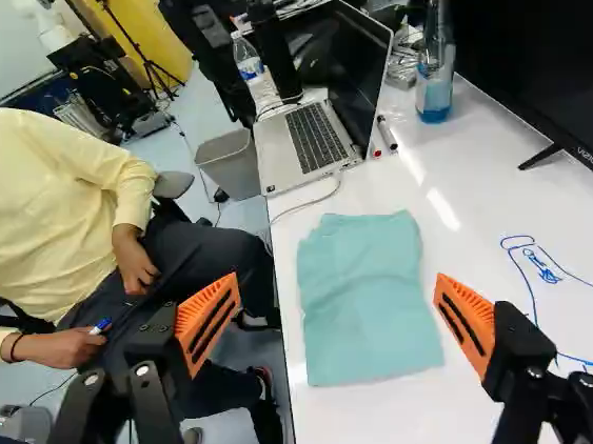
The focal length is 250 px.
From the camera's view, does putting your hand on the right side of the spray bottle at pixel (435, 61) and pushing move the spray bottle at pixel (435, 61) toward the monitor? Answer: no
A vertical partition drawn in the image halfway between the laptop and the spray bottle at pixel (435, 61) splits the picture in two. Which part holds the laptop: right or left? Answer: left
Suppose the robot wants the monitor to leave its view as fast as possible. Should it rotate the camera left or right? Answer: left
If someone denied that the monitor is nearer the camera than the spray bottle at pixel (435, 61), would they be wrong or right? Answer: wrong
